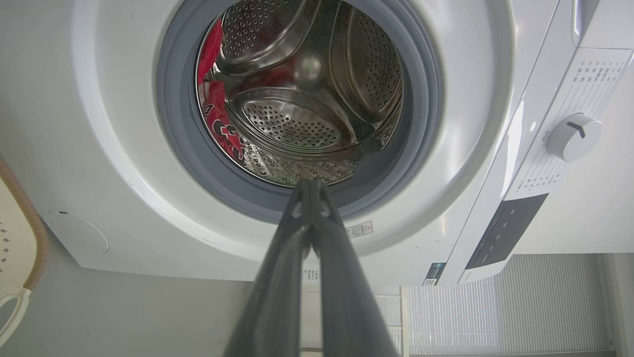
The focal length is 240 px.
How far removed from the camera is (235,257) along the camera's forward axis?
41.7 centimetres

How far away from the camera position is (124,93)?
11.72 inches

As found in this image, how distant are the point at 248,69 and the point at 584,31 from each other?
61.3cm

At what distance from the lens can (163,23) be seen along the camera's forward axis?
0.255 metres

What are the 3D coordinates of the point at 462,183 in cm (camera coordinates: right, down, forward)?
(19.6, 1.4, 32.6)

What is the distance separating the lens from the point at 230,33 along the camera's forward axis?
1.944ft

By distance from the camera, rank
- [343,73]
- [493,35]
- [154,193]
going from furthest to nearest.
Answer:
[343,73] → [154,193] → [493,35]

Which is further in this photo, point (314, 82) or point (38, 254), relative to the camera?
point (314, 82)

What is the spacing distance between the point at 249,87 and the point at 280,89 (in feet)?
0.273

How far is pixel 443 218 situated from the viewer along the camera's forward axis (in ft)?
1.163

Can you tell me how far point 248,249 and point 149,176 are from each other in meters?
0.191

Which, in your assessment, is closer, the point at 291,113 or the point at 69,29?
the point at 69,29

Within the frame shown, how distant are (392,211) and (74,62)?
0.438 m

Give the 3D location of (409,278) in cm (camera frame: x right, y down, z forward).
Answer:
(16.7, 18.7, 43.4)

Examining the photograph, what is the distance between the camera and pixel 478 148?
0.303m

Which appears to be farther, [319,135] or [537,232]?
[319,135]

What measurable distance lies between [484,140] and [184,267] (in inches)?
20.26

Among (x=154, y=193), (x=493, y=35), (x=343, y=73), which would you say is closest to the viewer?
(x=493, y=35)

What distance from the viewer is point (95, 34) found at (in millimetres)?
259

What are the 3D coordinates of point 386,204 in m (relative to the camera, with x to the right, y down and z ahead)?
(0.106, 0.047, 0.370)

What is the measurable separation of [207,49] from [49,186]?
319 mm

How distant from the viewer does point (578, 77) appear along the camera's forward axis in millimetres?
246

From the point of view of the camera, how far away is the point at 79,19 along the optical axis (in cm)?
24.0
